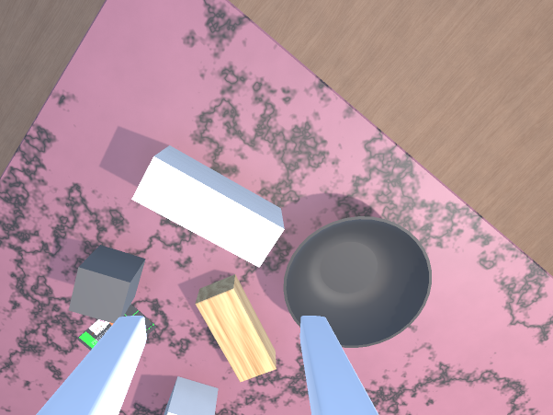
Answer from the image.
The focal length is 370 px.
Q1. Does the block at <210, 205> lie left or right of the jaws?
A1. Left.

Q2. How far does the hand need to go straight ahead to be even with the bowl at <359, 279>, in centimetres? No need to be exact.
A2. 28 centimetres.

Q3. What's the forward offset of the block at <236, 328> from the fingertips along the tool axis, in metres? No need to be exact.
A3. 0.26 metres.

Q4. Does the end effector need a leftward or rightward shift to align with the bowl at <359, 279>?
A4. Right.

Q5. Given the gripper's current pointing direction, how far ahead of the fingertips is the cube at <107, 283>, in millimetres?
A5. 238 millimetres.

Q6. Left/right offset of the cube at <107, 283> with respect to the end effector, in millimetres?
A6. Left by 141 millimetres.

